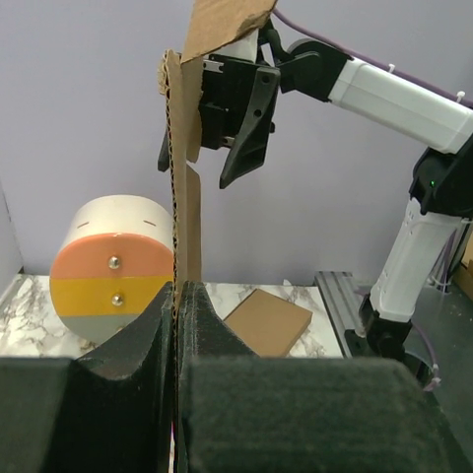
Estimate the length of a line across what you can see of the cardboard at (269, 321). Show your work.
Physical span ≈ 13.8 cm
Edges: (242, 301), (295, 341)
Span in the image = √((295 - 242)² + (341 - 301)²) = 66 px
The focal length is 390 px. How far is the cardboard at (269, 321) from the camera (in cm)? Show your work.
Distance from the camera = focal length × physical span / span in the image = 390 × 13.8 / 66 = 81.5 cm
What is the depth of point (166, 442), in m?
0.080
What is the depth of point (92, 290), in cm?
65.7
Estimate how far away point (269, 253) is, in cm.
94.6
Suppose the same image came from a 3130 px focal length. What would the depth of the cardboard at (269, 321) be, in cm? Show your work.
Distance from the camera = focal length × physical span / span in the image = 3130 × 13.8 / 66 = 654.5 cm
